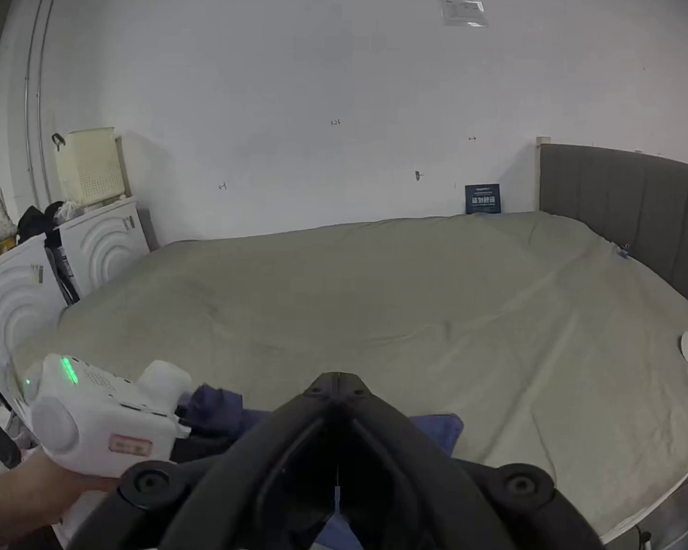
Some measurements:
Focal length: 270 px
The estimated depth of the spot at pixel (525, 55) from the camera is 0.76 metres.
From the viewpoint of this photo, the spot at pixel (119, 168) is 1.20 metres away.
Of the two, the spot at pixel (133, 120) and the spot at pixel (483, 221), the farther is the spot at pixel (133, 120).
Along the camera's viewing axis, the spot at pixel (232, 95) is 1.04 metres out.
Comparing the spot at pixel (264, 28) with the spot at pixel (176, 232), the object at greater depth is the spot at pixel (176, 232).
